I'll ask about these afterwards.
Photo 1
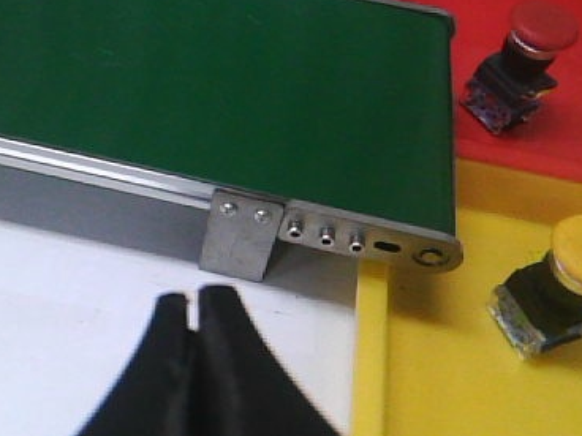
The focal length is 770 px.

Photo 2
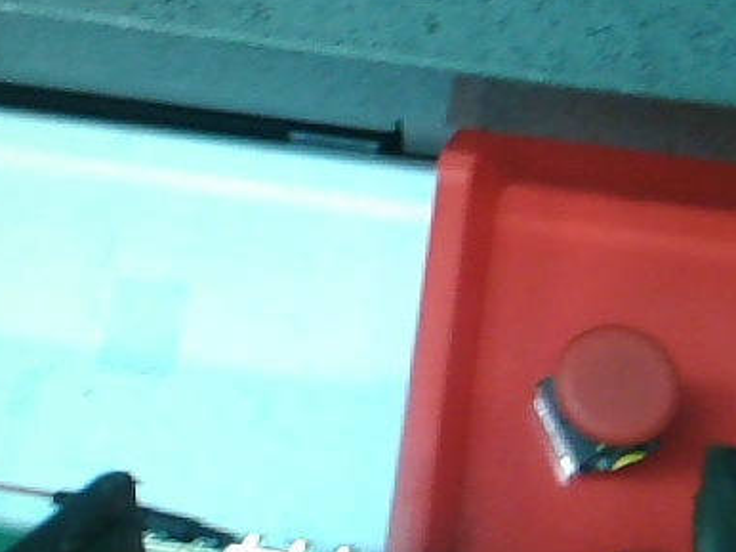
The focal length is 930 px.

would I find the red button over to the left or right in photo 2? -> right
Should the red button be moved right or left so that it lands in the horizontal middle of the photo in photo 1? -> left
